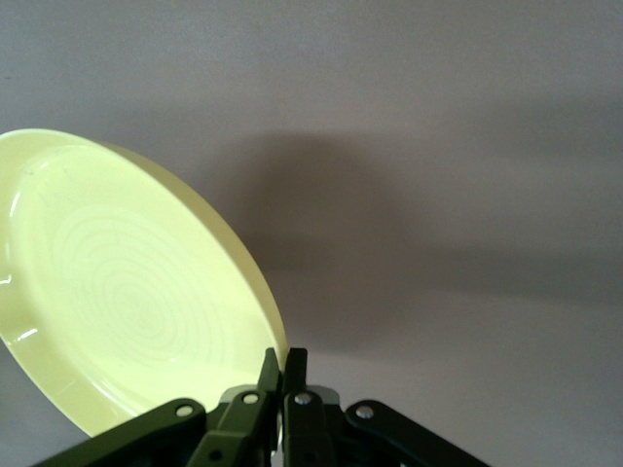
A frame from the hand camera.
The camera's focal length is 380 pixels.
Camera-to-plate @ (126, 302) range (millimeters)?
188
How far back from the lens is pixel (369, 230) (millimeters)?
276
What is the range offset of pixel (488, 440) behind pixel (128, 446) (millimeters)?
230
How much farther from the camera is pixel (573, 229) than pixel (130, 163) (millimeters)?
113
